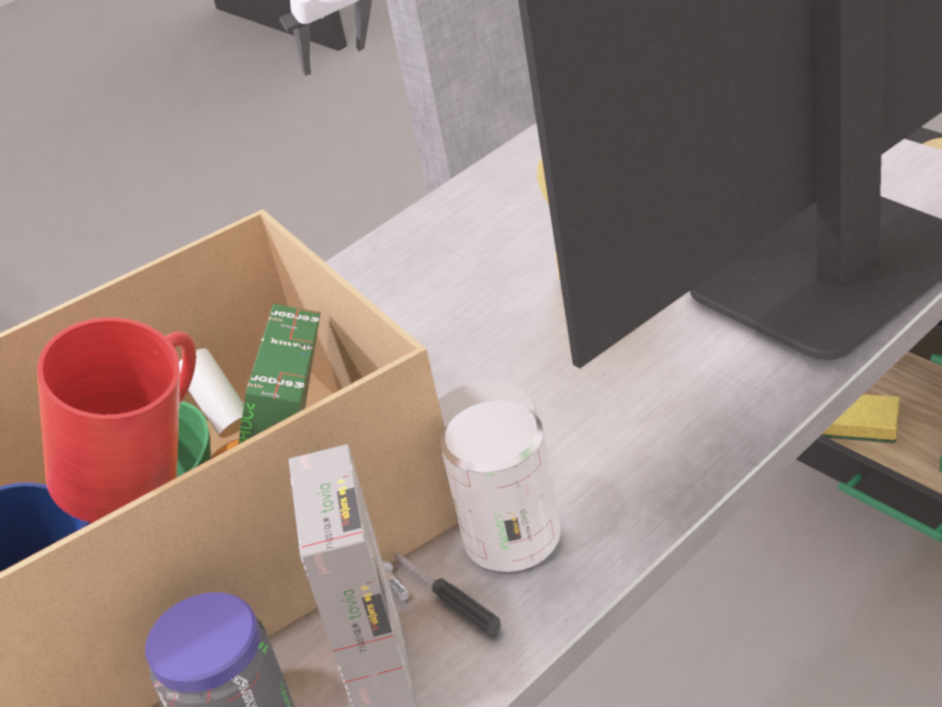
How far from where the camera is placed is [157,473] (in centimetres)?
94.5

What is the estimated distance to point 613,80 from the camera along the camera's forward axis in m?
0.959

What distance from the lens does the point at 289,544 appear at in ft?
3.251

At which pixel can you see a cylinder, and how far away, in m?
(215, 395), 1.085 m

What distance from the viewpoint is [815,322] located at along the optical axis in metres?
1.183

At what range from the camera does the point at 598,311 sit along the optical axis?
1050 mm

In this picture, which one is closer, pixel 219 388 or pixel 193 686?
pixel 193 686

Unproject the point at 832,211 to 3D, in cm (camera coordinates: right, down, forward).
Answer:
(30.4, -12.0, 117.3)

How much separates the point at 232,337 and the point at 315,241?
5.816ft

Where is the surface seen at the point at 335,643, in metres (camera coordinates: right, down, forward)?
(-0.085, 0.182, 0.879)

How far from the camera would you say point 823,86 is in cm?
110.8

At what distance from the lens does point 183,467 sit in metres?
1.109

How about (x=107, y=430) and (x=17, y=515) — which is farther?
(x=17, y=515)

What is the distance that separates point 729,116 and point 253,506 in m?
0.461

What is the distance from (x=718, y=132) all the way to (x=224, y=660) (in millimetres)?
531

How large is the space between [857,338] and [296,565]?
1.647 ft

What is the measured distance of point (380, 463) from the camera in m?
1.005

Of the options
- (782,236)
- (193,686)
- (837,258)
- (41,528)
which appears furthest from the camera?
(782,236)

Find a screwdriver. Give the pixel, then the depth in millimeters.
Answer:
[457, 598], 1003 millimeters
